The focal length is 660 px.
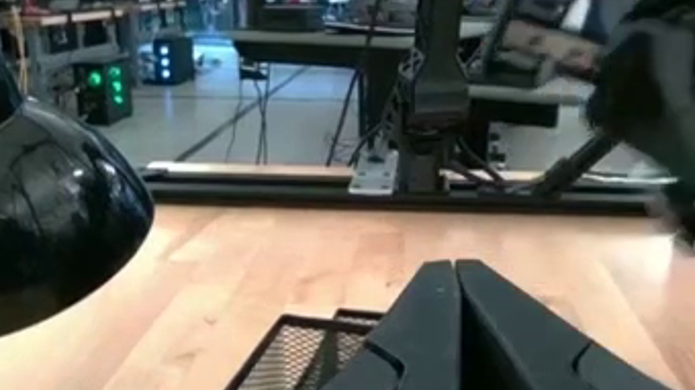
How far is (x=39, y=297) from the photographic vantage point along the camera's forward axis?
29.3 centimetres

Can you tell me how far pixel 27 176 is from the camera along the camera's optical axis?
0.292m

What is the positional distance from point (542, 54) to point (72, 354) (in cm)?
37.8

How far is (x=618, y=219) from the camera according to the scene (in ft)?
2.357

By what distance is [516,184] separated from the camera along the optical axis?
2.504 ft

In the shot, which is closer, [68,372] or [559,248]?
[68,372]

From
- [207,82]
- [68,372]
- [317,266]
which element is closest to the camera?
[68,372]

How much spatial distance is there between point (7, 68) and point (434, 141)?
53.1cm

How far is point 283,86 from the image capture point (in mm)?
4788

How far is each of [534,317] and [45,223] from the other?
26.1 cm

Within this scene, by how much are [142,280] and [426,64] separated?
1.167 ft

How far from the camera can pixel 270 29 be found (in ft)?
4.536

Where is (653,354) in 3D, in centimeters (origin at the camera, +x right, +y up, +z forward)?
(21.8, -11.4, 46.3)

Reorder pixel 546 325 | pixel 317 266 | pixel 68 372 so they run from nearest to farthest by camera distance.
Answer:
pixel 546 325
pixel 68 372
pixel 317 266

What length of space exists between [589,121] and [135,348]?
0.348m

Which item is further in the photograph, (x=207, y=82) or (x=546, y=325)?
(x=207, y=82)

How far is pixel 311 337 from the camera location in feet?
1.627

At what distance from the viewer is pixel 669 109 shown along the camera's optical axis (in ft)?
0.914

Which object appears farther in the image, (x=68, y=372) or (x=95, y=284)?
(x=68, y=372)

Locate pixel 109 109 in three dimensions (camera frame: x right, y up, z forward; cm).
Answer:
(-161.6, 59.1, 459.2)

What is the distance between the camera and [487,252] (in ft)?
2.091

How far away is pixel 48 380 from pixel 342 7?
110.9cm

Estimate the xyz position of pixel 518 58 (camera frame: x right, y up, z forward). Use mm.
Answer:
(86, 69, 327)
